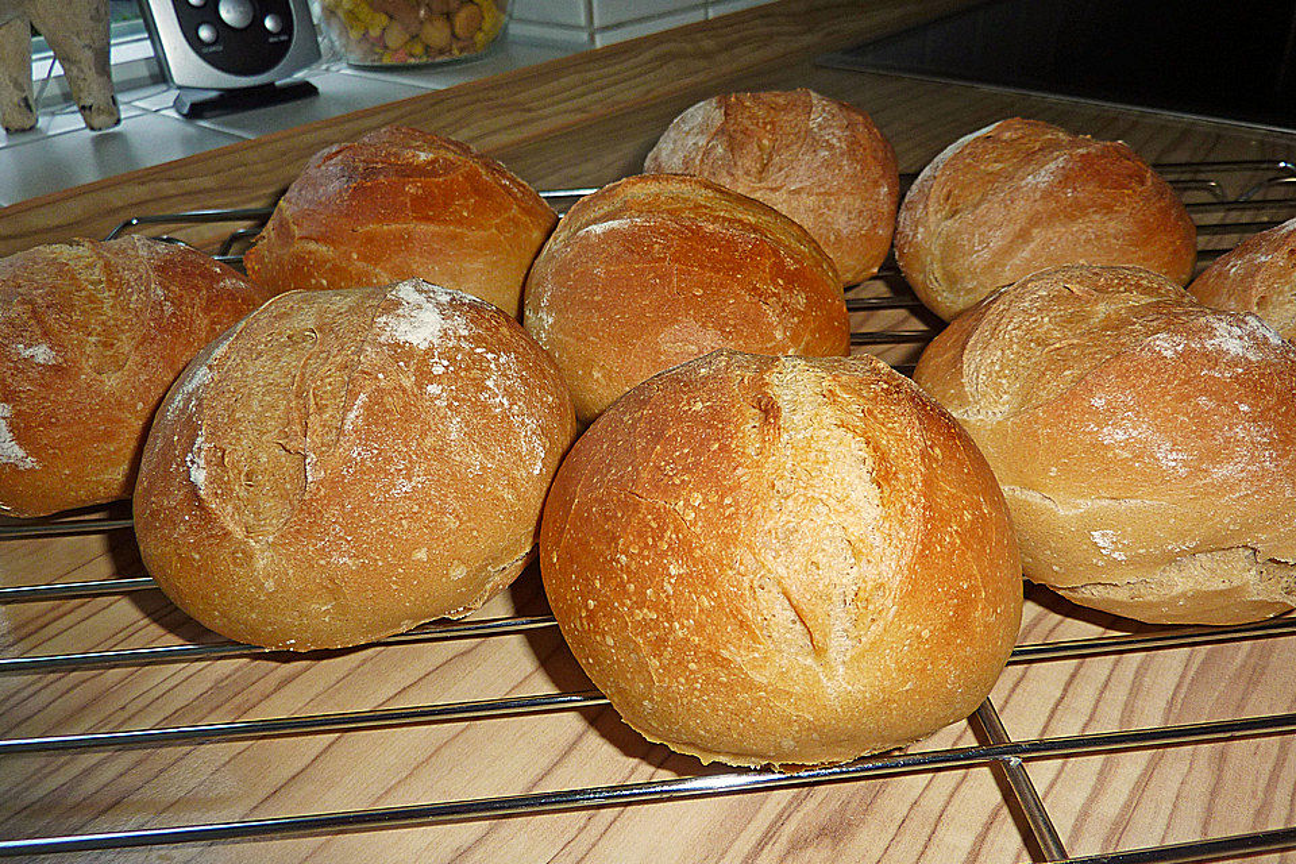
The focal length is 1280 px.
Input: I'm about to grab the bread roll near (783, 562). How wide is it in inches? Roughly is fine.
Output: 4 inches.
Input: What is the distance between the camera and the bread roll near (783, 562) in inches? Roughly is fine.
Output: 9 inches.
